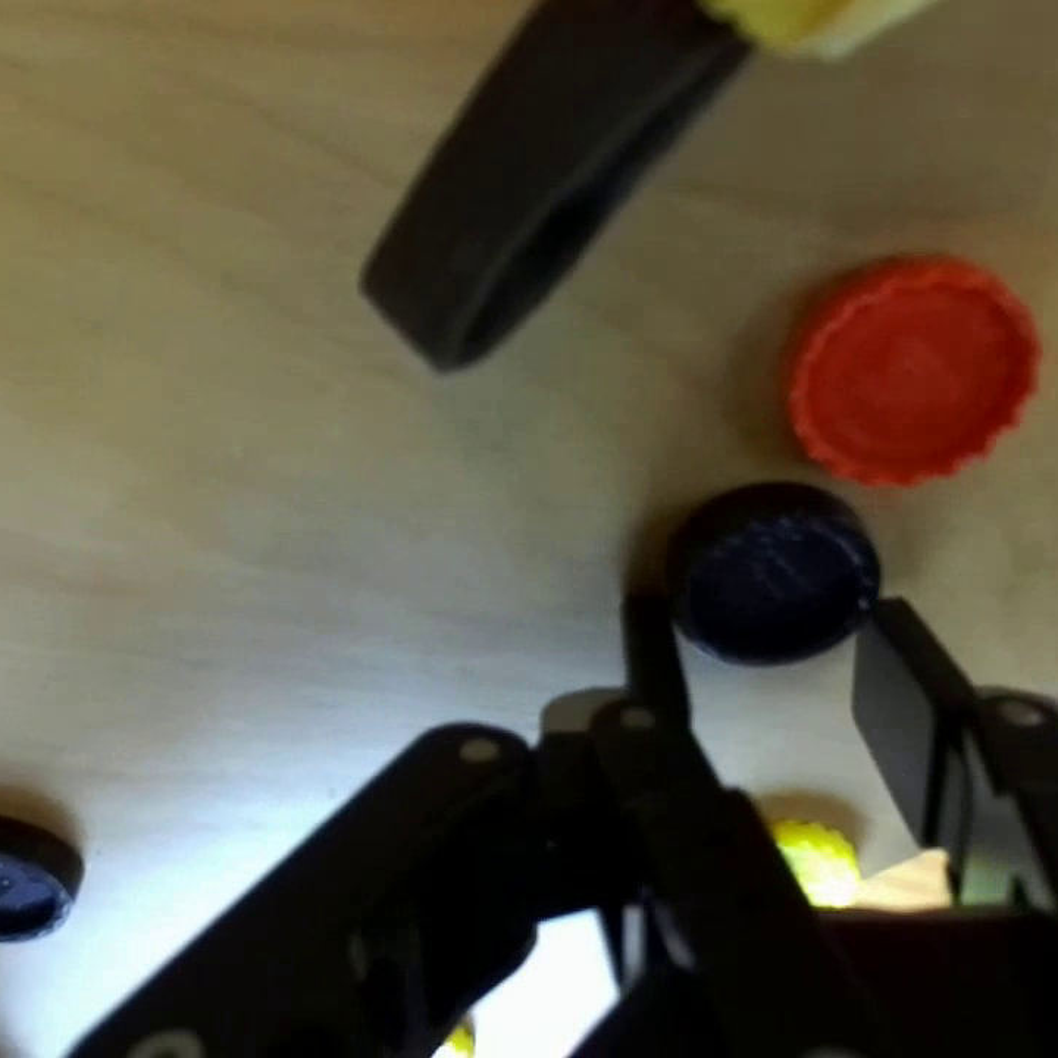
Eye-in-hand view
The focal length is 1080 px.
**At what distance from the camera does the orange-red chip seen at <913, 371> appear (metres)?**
0.139 m

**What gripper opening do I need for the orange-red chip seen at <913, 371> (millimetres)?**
33 mm

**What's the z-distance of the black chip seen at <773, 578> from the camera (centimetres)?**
15.7 cm

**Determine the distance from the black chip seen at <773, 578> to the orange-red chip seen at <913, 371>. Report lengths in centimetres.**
3.6 cm

